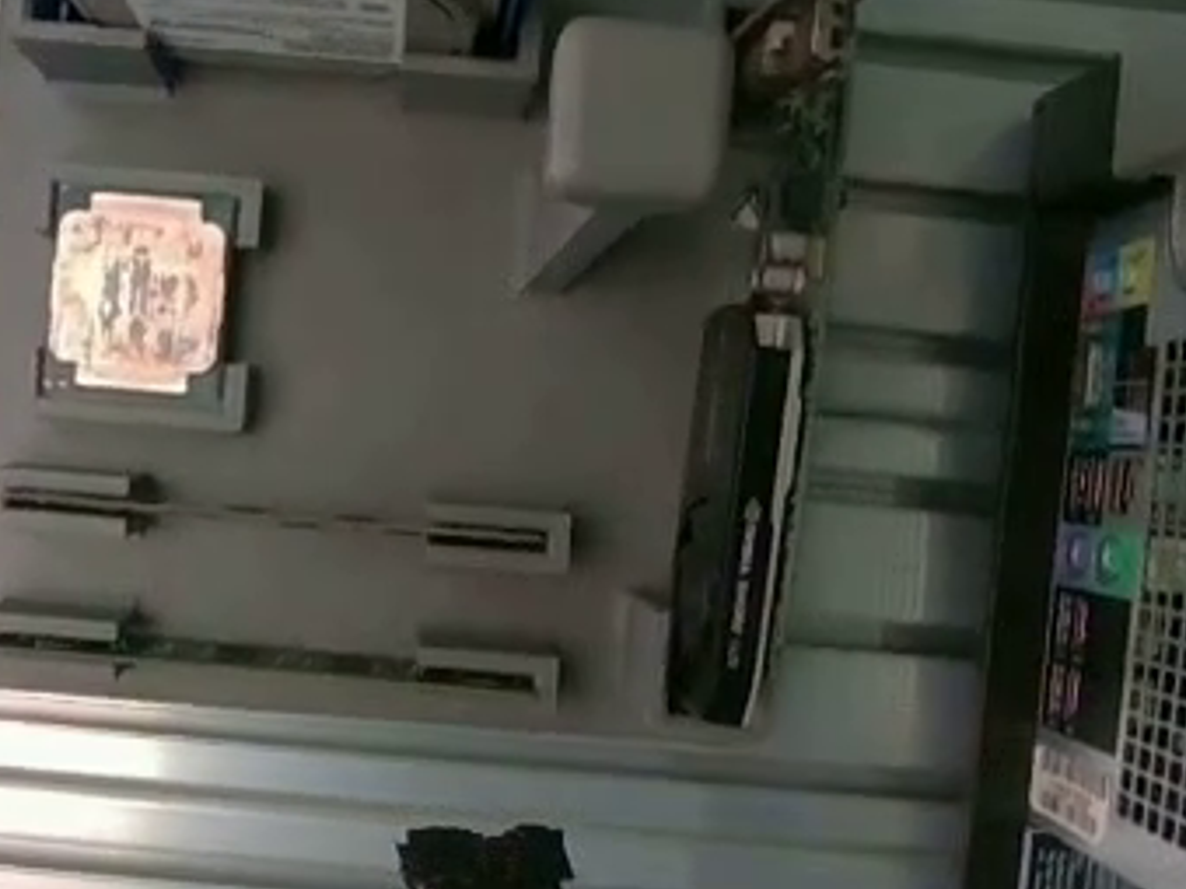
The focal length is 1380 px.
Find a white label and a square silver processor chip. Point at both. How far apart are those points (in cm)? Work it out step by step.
White label: pixel (250, 1), depth ≈ 29.9 cm
Square silver processor chip: pixel (141, 267), depth ≈ 34.9 cm
Offset across the image ≈ 6.1 cm
Depth offset = 34.9 - 29.9 = 5.0 cm
Straight-line distance = √(offset across the image² + depth offset²) = √(6.1² + 5.0²) = 7.9 cm
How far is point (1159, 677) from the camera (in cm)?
31.0
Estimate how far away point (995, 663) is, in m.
0.359
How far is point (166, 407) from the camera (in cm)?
35.2
